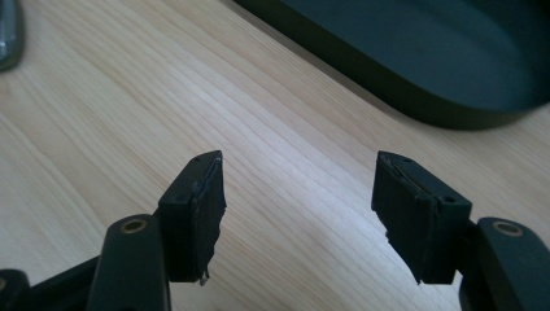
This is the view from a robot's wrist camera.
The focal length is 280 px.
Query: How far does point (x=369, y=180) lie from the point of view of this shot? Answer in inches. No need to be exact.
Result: Looks like 7 in.
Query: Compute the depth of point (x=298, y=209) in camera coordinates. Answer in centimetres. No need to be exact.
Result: It's about 17 cm away.
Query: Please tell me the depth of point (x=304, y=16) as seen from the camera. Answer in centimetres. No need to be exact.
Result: Depth: 19 cm.
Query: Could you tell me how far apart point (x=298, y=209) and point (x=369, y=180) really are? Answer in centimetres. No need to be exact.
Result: Somewhere around 5 cm.
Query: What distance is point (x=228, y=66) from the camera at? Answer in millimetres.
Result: 207 mm or so.
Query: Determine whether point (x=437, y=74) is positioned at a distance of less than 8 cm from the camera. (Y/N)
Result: N
